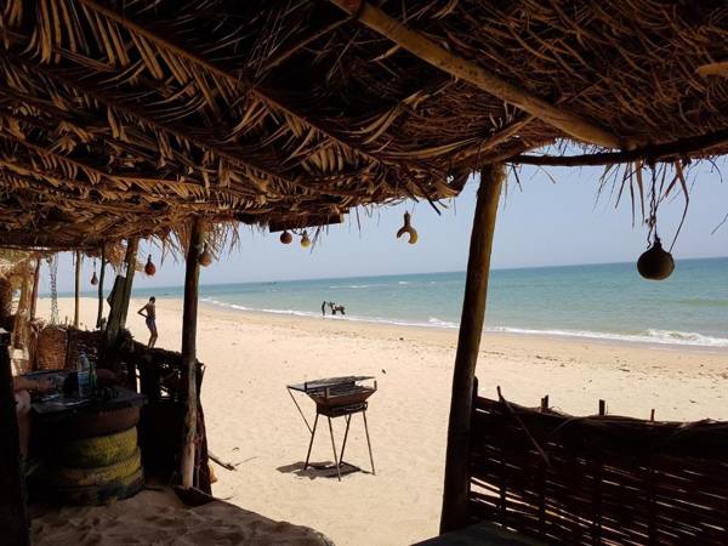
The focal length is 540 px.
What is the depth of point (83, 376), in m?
4.04
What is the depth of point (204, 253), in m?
5.09
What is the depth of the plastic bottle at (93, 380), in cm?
405.5
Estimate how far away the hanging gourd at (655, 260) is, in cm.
224.4
